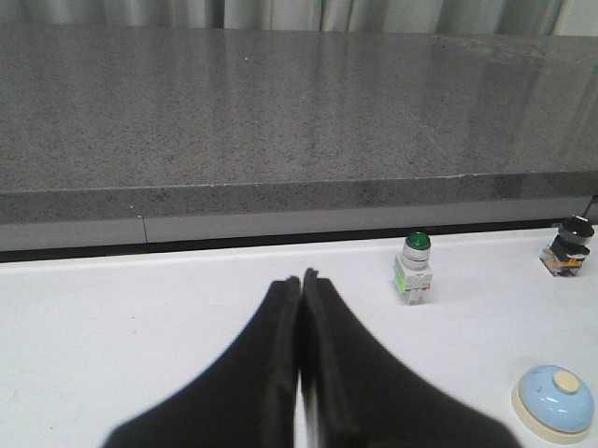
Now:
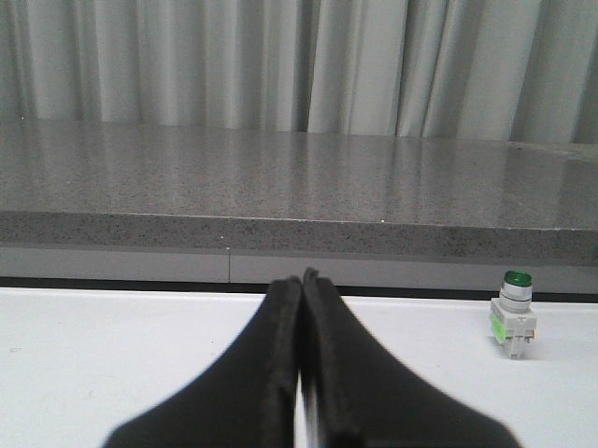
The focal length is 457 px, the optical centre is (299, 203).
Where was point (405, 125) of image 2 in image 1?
[330, 14]
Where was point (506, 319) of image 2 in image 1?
[406, 276]
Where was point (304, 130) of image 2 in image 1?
[220, 25]
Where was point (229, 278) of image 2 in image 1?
[146, 239]
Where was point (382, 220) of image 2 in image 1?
[297, 178]
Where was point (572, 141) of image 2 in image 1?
[496, 29]
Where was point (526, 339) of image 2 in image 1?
[423, 289]
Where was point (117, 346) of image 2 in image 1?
[36, 335]
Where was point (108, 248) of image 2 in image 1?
[8, 226]
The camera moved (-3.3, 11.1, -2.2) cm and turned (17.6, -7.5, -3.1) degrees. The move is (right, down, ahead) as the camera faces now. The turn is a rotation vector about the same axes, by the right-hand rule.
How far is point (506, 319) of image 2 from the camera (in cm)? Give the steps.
Match in image 1: (406, 276)
Lens distortion: small
Without the rotation = (406, 276) rotated by (-17.6, 7.5, 3.1) degrees = (479, 448)
Parallax in y = 448 - 319 = 129 px
Pixels from centre = 448 - 203 = 245 px
Depth = (focal length * move down - pixels from centre * move ahead) / parallax = (457 * 11.1 - 245 * (-2.2)) / 129 = (5072.7 - (-539)) / 129 = 5611.7 / 129 = 43.5 cm
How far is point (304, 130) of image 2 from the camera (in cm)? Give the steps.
Match in image 1: (220, 25)
Lens distortion: small
Without the rotation = (220, 25) rotated by (-17.6, 7.5, 3.1) degrees = (290, 173)
Parallax in y = 173 - 130 = 43 px
Pixels from centre = 173 - 203 = -30 px
Depth = (focal length * move down - pixels from centre * move ahead) / parallax = (457 * 11.1 - (-30) * (-2.2)) / 43 = (5072.7 - 66) / 43 = 5006.7 / 43 = 116.4 cm
